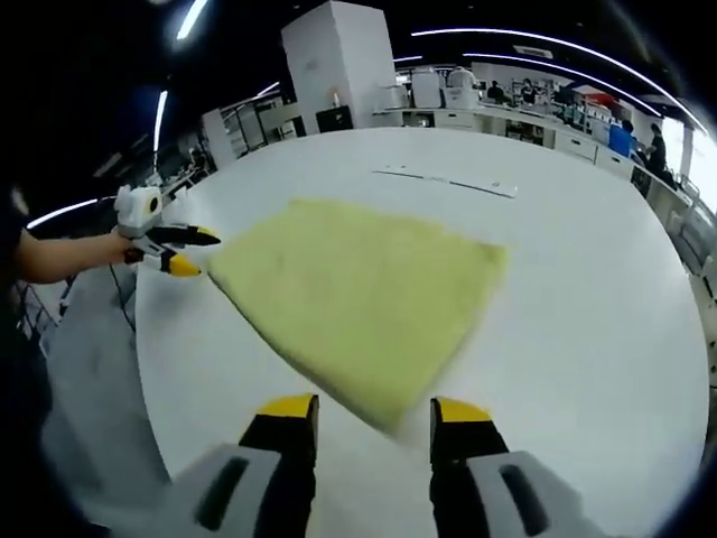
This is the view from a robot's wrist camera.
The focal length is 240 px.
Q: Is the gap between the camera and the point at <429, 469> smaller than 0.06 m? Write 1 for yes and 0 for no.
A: 0
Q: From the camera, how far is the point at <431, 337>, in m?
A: 0.175 m
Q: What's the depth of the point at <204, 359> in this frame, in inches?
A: 7.6 in
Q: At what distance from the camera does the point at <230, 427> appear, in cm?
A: 14.2 cm
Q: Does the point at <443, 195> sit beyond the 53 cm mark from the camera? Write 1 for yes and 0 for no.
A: 0
